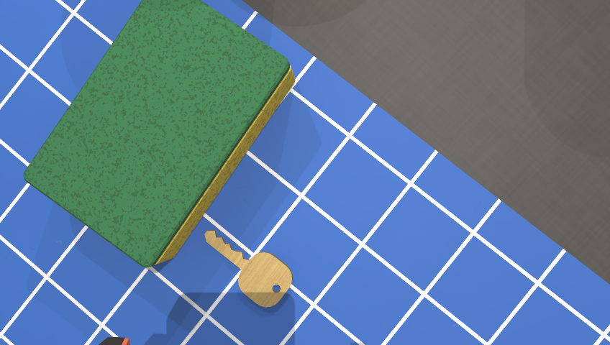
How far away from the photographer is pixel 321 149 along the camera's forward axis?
250mm

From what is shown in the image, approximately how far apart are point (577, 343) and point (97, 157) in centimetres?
23.3

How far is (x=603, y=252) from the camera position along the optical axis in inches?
9.40

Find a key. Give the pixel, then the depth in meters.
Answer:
(256, 272), 0.246 meters

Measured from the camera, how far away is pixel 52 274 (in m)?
0.26

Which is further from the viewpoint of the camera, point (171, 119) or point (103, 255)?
point (103, 255)

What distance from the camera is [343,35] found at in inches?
9.92

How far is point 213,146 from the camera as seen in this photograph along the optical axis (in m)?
0.22

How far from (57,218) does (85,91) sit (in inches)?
2.85

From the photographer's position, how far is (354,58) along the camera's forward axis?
0.824 feet

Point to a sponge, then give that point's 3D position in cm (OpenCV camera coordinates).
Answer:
(160, 126), at (-6.2, -2.0, 22.2)

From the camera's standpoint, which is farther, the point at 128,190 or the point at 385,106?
the point at 385,106

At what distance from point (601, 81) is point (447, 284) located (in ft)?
0.39

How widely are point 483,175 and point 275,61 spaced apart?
0.11m

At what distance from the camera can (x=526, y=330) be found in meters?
0.24

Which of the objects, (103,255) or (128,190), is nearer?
(128,190)

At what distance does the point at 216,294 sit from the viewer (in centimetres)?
25.1

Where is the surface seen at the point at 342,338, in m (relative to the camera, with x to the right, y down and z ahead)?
(0.018, 0.079, 0.245)

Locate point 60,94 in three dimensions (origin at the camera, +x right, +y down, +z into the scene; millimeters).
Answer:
(-124, -39, 261)
